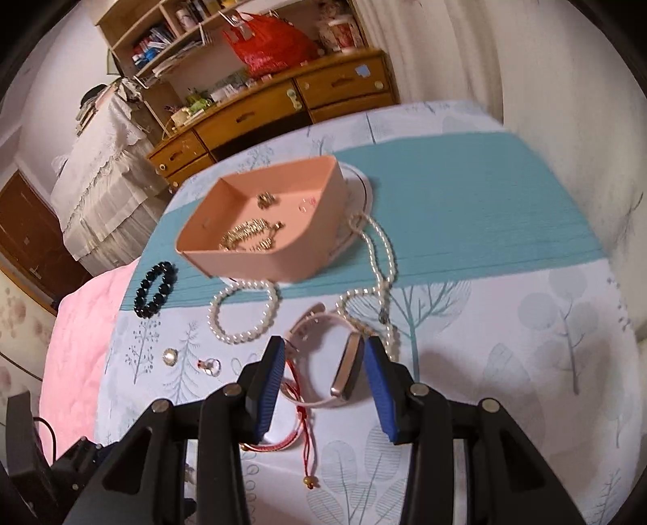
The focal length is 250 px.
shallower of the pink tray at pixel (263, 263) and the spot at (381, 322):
spot at (381, 322)
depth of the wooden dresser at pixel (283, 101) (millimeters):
775
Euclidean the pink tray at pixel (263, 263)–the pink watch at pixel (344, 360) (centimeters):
10.3
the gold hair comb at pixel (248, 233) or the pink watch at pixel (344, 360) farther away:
gold hair comb
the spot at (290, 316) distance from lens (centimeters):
19.9
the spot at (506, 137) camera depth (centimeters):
23.1
